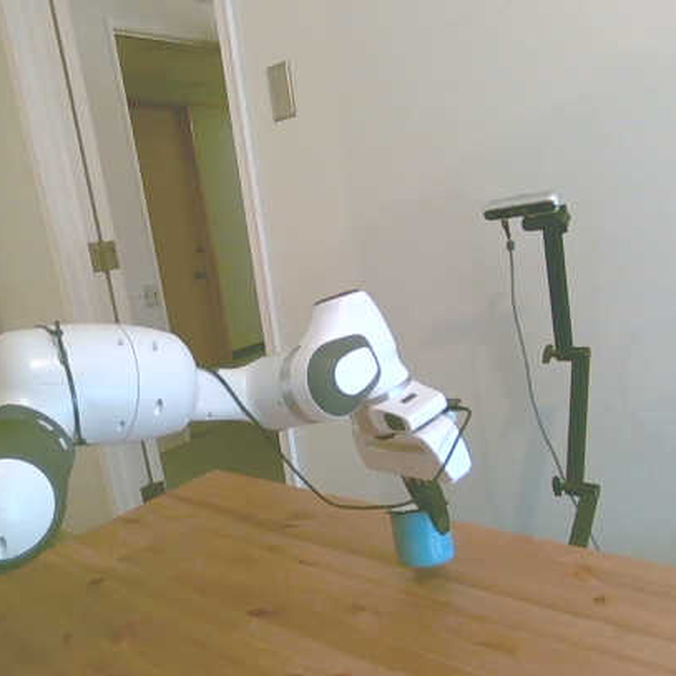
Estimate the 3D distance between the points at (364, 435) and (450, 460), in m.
0.163
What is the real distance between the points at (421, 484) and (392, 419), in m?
0.119
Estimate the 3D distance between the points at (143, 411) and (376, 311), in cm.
33.7
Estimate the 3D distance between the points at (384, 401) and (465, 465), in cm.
12.2
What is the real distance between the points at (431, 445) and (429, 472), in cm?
5.7
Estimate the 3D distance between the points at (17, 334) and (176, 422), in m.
0.151
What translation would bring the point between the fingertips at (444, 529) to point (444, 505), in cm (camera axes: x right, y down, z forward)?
-0.4, -3.4, -1.8
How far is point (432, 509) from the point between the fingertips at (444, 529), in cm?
4.5
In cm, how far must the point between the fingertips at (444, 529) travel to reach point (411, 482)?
8.0
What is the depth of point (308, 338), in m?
0.757
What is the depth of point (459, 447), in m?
0.769
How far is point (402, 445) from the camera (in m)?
0.830
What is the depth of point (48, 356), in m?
0.513
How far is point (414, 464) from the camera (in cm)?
82.3
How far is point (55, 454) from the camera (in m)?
0.474
